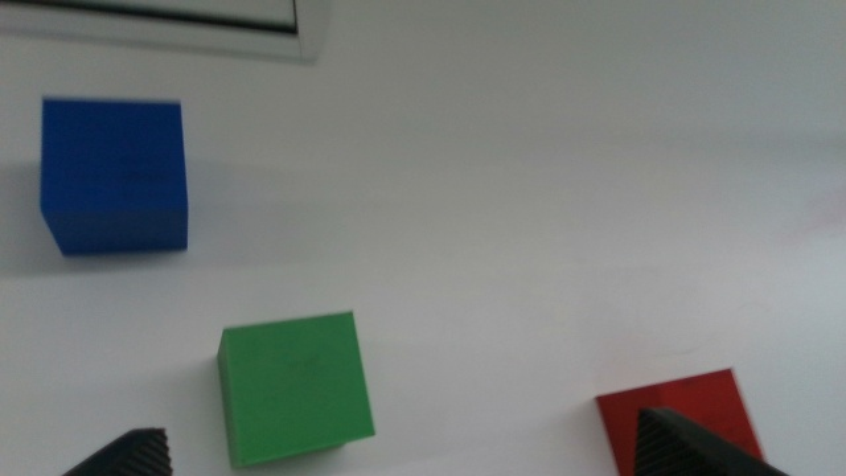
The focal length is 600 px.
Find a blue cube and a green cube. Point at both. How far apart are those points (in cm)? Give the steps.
Blue cube: pixel (113, 151), depth: about 23.7 cm
Green cube: pixel (288, 361), depth: about 22.8 cm
Offset in the image plane: about 10.8 cm
Depth offset = 23.7 - 22.8 = 0.9 cm
Distance = sqrt(offset in the image plane^2 + depth offset^2) = sqrt(10.8^2 + 0.9^2) = 10.8 cm
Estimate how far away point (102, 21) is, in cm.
30.3
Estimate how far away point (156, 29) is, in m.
0.310
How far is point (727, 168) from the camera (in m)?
0.391
